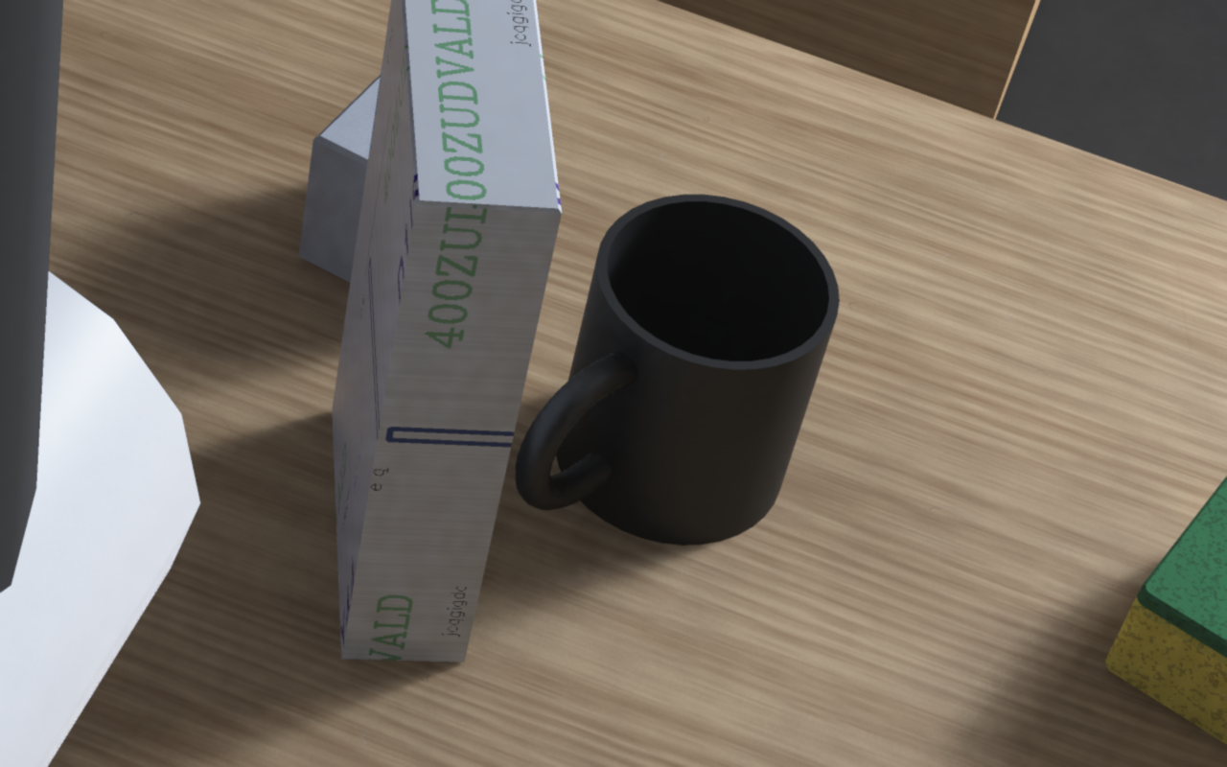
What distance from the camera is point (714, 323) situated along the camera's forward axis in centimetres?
83.6

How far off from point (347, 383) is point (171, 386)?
0.226 feet

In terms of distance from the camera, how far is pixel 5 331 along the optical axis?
435 millimetres

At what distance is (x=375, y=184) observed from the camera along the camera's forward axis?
2.390 ft

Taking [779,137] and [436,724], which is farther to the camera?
[779,137]

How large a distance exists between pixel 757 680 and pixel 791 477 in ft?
0.262

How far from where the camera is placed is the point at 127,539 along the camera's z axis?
0.519 metres

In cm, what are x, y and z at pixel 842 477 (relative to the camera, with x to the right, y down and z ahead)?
(7.0, 2.9, 84.0)

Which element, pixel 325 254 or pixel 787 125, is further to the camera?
pixel 787 125

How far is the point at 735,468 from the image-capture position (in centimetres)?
78.9

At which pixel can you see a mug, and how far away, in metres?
(674, 407), 0.769 metres

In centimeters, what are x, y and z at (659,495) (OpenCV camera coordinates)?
(1.3, 3.2, 79.5)

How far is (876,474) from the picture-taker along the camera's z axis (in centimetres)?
84.3

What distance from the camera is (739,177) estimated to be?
927mm

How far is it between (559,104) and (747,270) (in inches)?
5.76

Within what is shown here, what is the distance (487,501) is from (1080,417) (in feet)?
0.795

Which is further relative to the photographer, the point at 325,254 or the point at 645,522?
the point at 325,254

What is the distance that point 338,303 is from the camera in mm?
854
